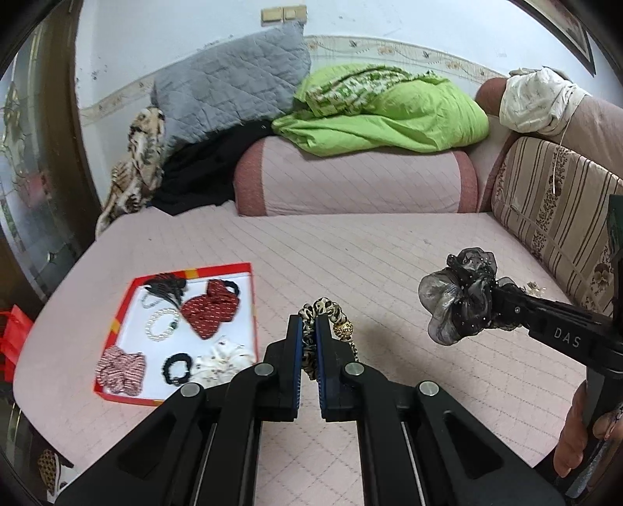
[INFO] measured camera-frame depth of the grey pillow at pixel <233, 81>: 58.8 cm
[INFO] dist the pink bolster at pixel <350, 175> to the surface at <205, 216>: 43.8 cm
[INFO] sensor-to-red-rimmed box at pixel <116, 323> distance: 30.9 cm
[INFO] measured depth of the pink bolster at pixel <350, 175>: 63.9 cm
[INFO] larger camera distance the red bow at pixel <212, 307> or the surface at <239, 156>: The surface at <239, 156>
